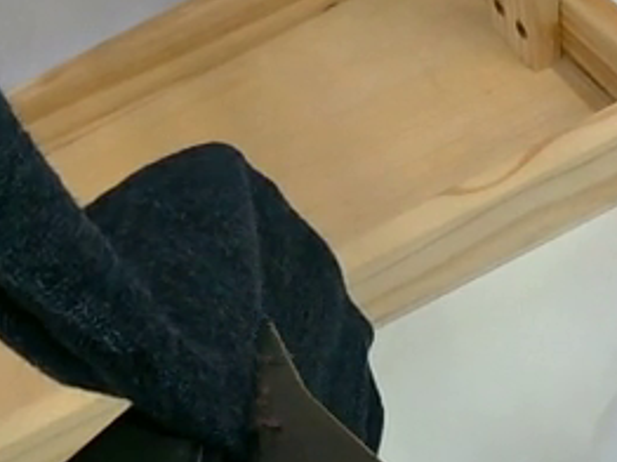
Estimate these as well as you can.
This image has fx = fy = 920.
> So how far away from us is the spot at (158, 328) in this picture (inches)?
approx. 3.7 inches
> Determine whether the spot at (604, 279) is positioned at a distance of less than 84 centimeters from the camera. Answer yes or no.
yes
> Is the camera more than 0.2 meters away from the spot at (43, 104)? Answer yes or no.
yes
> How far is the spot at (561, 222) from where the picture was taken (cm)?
approx. 44.7 centimeters
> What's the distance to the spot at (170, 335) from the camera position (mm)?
approx. 96 millimeters
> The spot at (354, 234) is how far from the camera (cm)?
approx. 47.8 centimeters
